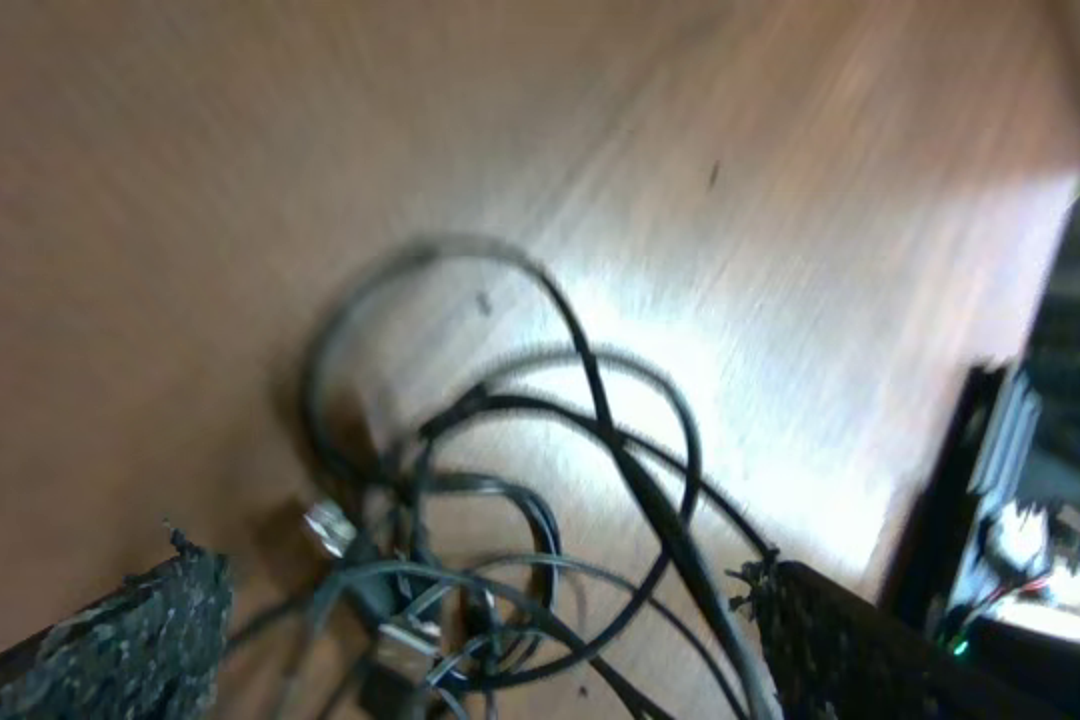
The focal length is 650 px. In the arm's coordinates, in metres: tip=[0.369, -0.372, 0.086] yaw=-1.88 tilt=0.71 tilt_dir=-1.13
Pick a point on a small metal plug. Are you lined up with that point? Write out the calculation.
Small metal plug: pixel (331, 525)
Where the gripper would land if lowered vertically: (309, 481)
Gap right in the image ≈ 0.006 m
Gap up in the image ≈ -0.013 m
Image right, in the arm's axes = (cos(yaw), sin(yaw)) = (cos(-1.88), sin(-1.88)) = (-0.304, -0.953)
Image up, in the arm's axes = (-sin(yaw), cos(yaw)) = (0.953, -0.304)
Move = gap right × image right + gap up × image up = 0.006 × (-0.304, -0.953) + (-0.013) × (0.953, -0.304) = (-0.014, -0.002) m
Target = tip + move = (0.369, -0.372) + (-0.014, -0.002) = (0.355, -0.374) m
Length of the move = √((-0.014)² + (-0.002)²) = 0.014 m
Lined up (within 0.02 m)? 0.014 < 0.02, so yes
